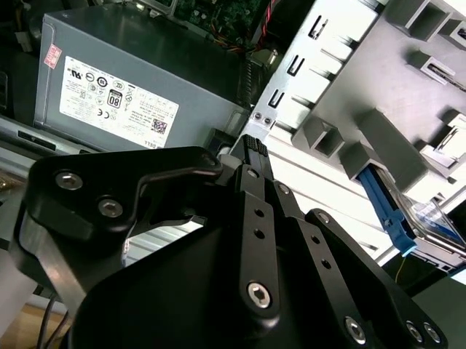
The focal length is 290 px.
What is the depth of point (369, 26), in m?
0.302
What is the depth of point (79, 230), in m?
0.067
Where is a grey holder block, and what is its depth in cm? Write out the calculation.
Location: (450, 30)
Edges: (452, 19), (452, 43)
Apparent span = 43 - 19 = 24 px
True span ≈ 2.2 cm
Distance = focal length * true span / apparent span = 290 * 2.2 / 24 = 26.6 cm
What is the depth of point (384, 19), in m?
0.294
